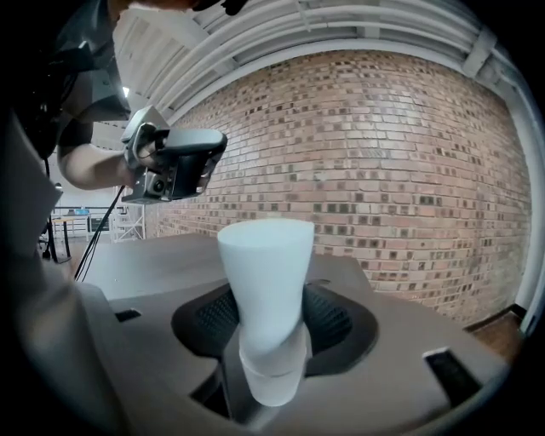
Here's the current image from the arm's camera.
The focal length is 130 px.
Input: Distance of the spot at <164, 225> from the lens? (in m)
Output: About 1.507 meters
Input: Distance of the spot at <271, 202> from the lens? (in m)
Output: About 0.816 meters
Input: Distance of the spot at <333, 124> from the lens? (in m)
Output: About 0.645 meters
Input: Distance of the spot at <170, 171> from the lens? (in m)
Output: About 0.164 meters
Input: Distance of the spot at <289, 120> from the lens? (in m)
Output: About 0.759 meters
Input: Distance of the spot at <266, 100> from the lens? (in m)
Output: About 0.827 meters
